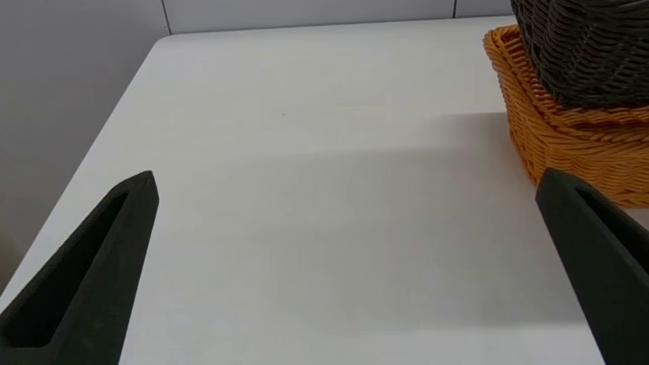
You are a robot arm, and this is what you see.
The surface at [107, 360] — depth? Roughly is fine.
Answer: 9 centimetres
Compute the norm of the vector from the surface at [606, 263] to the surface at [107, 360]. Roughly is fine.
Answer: 9 centimetres
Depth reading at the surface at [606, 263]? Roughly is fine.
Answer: 9 centimetres
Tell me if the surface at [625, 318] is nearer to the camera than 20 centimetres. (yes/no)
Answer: Yes
